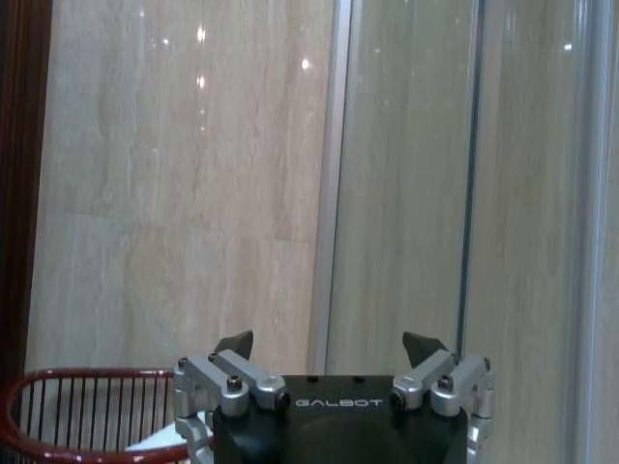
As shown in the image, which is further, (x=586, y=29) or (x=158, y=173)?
(x=158, y=173)

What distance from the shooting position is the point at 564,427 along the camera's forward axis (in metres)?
0.231

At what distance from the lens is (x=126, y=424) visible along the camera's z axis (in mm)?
551

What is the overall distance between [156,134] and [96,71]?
0.126 m

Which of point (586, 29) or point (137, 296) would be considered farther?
point (137, 296)

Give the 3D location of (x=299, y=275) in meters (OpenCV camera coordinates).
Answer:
(-0.031, 0.055, 0.644)

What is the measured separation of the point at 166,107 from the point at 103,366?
0.369m

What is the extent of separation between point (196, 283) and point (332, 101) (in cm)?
38.2

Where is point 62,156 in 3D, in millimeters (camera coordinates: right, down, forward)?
(-436, -109, 531)

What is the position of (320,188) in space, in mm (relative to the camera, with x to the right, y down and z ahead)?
(13, -79, 640)

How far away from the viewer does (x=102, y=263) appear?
1.799ft

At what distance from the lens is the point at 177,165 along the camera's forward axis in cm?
58.1

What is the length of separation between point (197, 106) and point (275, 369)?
415 mm

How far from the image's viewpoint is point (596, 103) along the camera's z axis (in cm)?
23.3

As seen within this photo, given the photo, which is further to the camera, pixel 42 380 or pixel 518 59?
pixel 42 380

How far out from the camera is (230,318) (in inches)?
23.91

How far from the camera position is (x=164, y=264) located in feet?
1.889

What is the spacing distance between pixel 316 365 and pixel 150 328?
1.035ft

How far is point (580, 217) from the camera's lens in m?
0.233

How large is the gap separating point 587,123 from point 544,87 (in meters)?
0.040

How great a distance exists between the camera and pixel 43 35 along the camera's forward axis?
50.9cm
